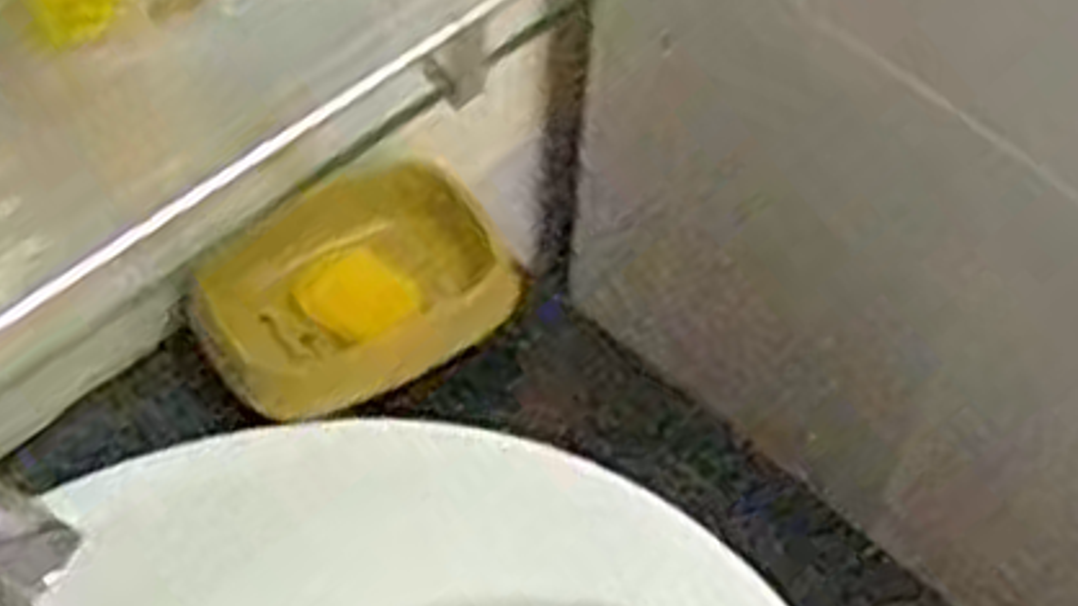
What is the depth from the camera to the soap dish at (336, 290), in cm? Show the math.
Opposite edges: (210, 366), (490, 215)
Actual span across the view: about 15.3 cm
Apparent span = sqrt((490 - 210)^2 + (366 - 215)^2) = 318 px
Focal length: about 1770 px
Depth = focal length * actual span / apparent span = 1770 * 15.3 / 318 = 85.2 cm
